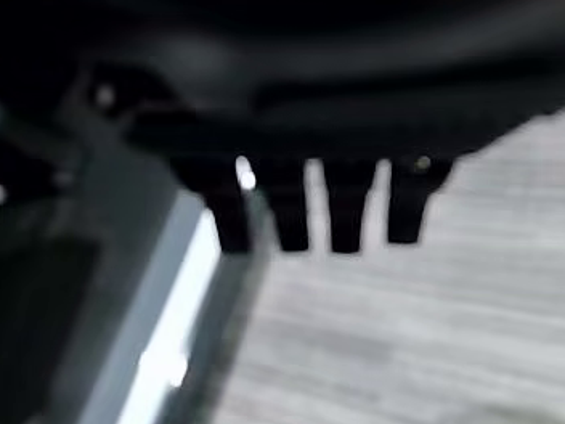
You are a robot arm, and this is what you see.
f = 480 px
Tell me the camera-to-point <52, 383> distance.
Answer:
Approximately 9.4 cm.
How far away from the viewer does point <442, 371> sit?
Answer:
Approximately 58.4 cm.
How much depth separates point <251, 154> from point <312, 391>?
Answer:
Approximately 59.5 cm.
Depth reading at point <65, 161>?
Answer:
Approximately 7.8 cm.
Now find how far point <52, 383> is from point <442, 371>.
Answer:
Approximately 57.5 cm.
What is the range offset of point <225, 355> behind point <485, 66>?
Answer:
Approximately 69.2 cm.
